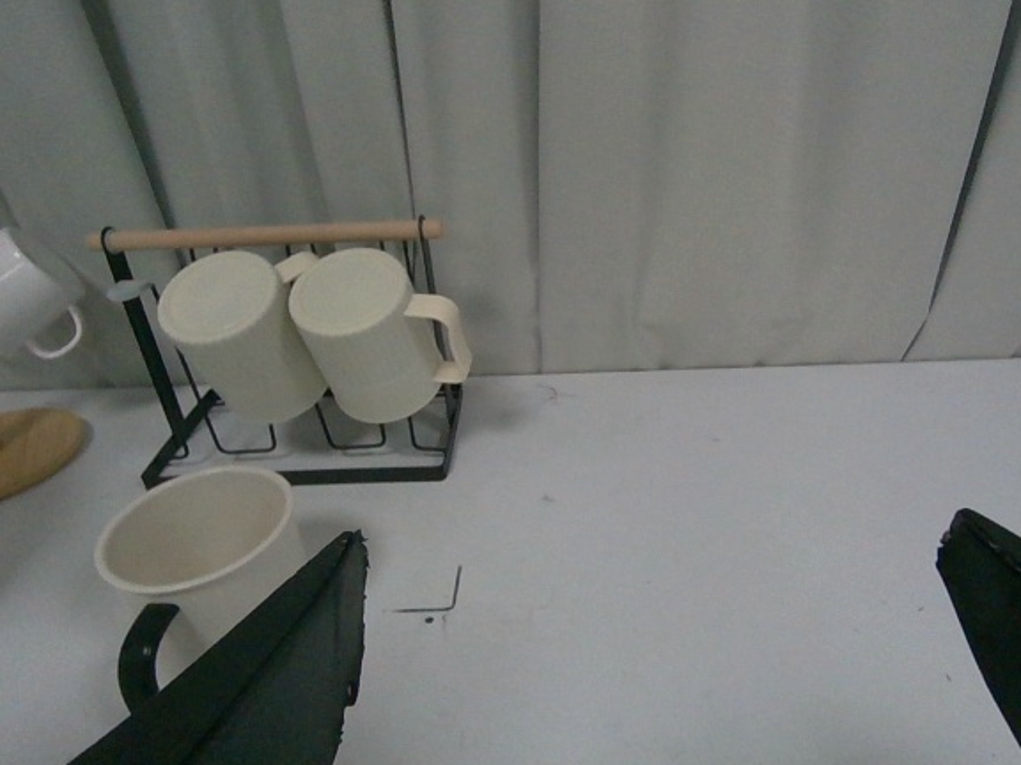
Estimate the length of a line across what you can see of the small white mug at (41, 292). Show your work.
Physical size ≈ 8.2 cm
Edges: (41, 248), (41, 358)
Apparent size = 358 - 248 = 110 px
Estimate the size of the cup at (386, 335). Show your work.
Physical size ≈ 11.4 cm
Edges: (341, 251), (423, 404)
Apparent size = √((423 - 341)² + (404 - 251)²) = 174 px
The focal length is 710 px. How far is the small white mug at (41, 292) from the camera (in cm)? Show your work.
Depth = focal length × physical size / apparent size = 710 × 8.2 / 110 = 52.9 cm
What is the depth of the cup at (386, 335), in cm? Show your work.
Depth = focal length × physical size / apparent size = 710 × 11.4 / 174 = 46.5 cm
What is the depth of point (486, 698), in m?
0.369
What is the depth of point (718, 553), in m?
0.457
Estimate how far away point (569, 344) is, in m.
0.630
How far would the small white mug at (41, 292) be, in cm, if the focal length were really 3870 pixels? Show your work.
Depth = focal length × physical size / apparent size = 3870 × 8.2 / 110 = 288.5 cm
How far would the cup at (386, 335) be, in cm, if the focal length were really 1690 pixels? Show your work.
Depth = focal length × physical size / apparent size = 1690 × 11.4 / 174 = 110.7 cm
